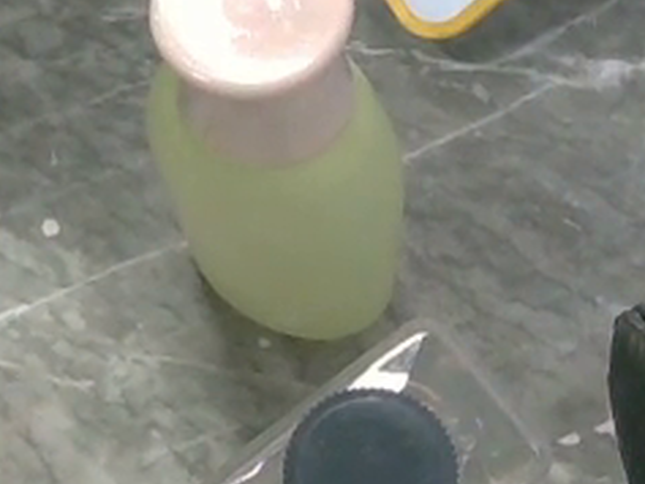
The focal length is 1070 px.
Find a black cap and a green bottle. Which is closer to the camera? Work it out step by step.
Black cap: at (371, 466), depth: about 21.3 cm
Green bottle: at (273, 145), depth: about 27.0 cm
Depths: 21.3 < 27.0
Answer: black cap
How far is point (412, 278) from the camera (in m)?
0.415
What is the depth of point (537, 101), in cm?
44.3
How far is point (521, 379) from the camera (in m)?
0.399
